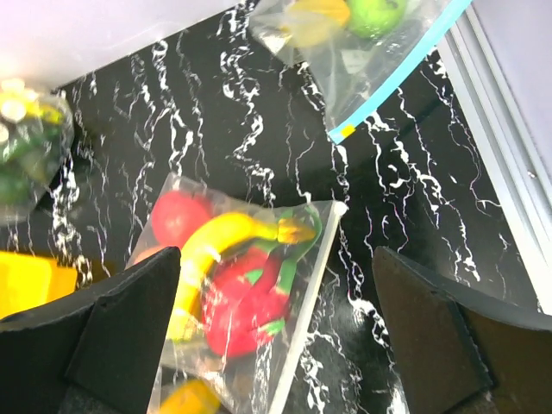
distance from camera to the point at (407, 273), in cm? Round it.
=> 11 cm
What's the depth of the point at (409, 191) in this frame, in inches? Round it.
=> 16 in
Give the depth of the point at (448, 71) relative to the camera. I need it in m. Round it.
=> 0.41 m
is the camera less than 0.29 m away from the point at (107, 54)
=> No
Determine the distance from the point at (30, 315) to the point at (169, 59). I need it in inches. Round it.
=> 21 in
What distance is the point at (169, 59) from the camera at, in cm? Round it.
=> 53 cm
